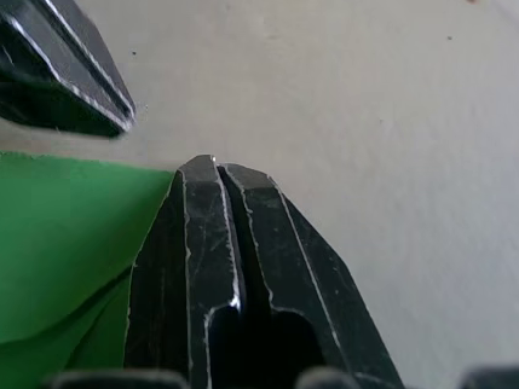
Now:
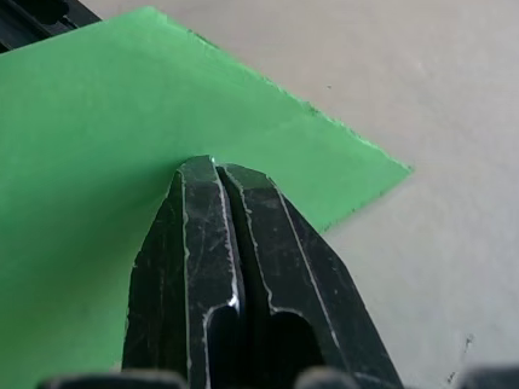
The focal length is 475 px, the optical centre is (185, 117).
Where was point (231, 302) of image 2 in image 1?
on the gripper
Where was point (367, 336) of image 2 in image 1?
on the gripper
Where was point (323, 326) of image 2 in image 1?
on the gripper
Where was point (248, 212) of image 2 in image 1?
on the gripper
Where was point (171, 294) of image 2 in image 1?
on the gripper
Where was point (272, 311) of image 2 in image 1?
on the gripper
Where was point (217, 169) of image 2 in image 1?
on the gripper
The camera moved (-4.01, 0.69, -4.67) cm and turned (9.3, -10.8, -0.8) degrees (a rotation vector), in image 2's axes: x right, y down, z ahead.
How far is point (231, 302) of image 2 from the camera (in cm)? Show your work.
Match in image 1: it moves with the camera, so can't triangulate
Estimated depth ~ 5.8 cm
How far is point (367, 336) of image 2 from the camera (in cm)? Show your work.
Match in image 1: it moves with the camera, so can't triangulate
Estimated depth ~ 5.9 cm
